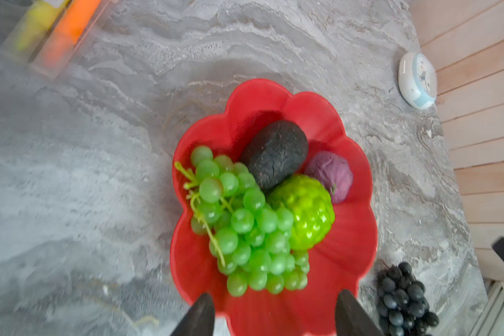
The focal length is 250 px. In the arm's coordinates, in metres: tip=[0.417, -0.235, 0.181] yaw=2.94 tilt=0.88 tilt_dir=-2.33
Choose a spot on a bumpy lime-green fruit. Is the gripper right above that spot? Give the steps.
Bumpy lime-green fruit: at (301, 193)
Where the gripper would land: (192, 264)
Error right in the image: about 0.091 m
Error up in the image: about 0.055 m
Image right, in the arm's axes = (cos(yaw), sin(yaw)) = (cos(2.94), sin(2.94)) = (-0.980, 0.200)
Image up, in the arm's axes = (-sin(yaw), cos(yaw)) = (-0.200, -0.980)
Move = error right * image right + error up * image up = 0.091 * (-0.980, 0.200) + 0.055 * (-0.200, -0.980) = (-0.100, -0.036) m
Goal = tip + move = (0.417, -0.235) + (-0.100, -0.036) = (0.317, -0.271) m
Distance to move = sqrt((-0.100)^2 + (-0.036)^2) = 0.106 m
Lined up (within 0.02 m)? 0.106 >= 0.02, so no
